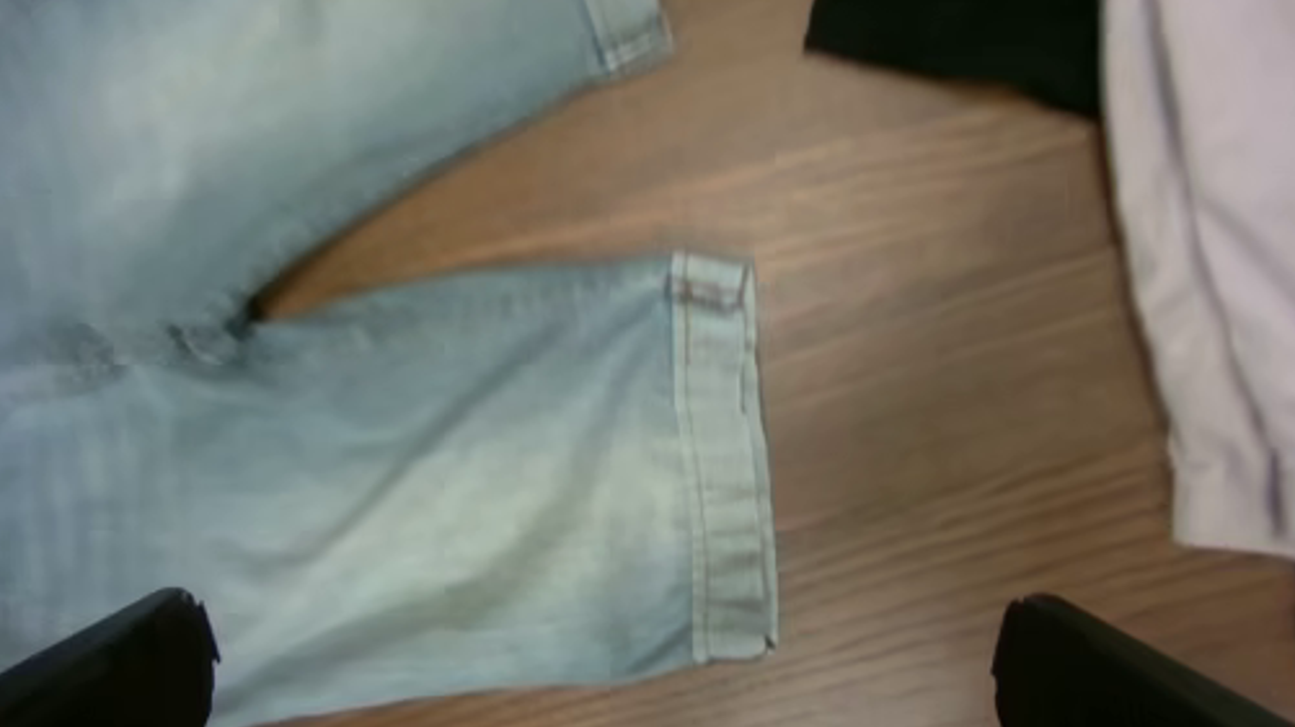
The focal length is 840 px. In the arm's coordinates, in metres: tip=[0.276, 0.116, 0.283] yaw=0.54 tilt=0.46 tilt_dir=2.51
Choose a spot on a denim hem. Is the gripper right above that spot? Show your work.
Denim hem: pixel (717, 368)
Where the gripper would land: (728, 404)
Offset right in the picture: about -0.005 m
Offset up in the picture: about 0.016 m
Picture right, in the arm's axes = (cos(yaw), sin(yaw)) = (cos(0.54), sin(0.54)) = (0.858, 0.514)
Picture up, in the arm's axes = (-sin(yaw), cos(yaw)) = (-0.514, 0.858)
Move = offset right * picture right + offset up * picture up = -0.005 * (0.858, 0.514) + 0.016 * (-0.514, 0.858) = (-0.013, 0.011) m
Target = tip + move = (0.276, 0.116) + (-0.013, 0.011) = (0.263, 0.127) m
Length of the move = sqrt((-0.013)^2 + 0.011^2) = 0.017 m
Lined up (within 0.02 m)? 0.017 < 0.02, so yes
